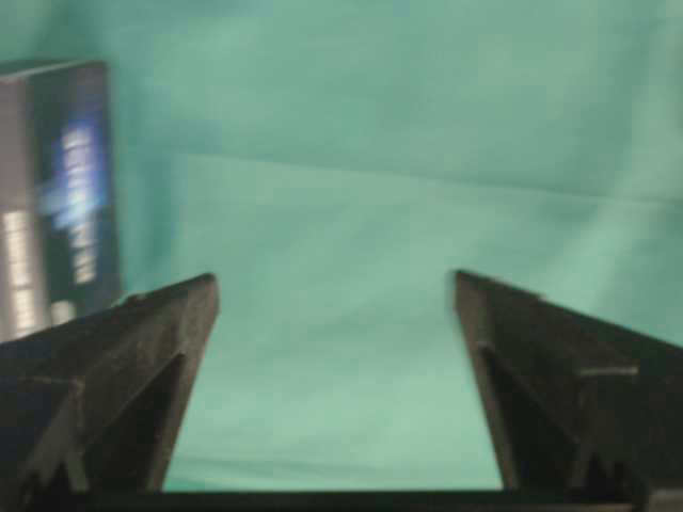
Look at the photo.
(1) Depth estimate for the spot at (20, 380), please.
Solution: It's 0.092 m away.
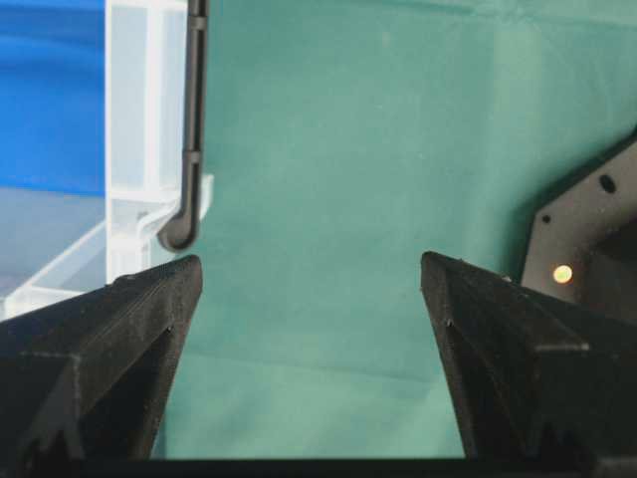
(2) Depth estimate for the spot at (276, 62), please.
Solution: It's 0.387 m away.
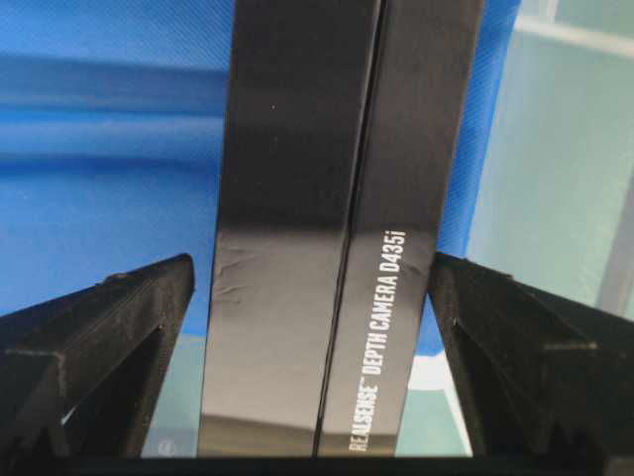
(3) Depth estimate for the spot at (71, 252), please.
Solution: It's 0.250 m away.
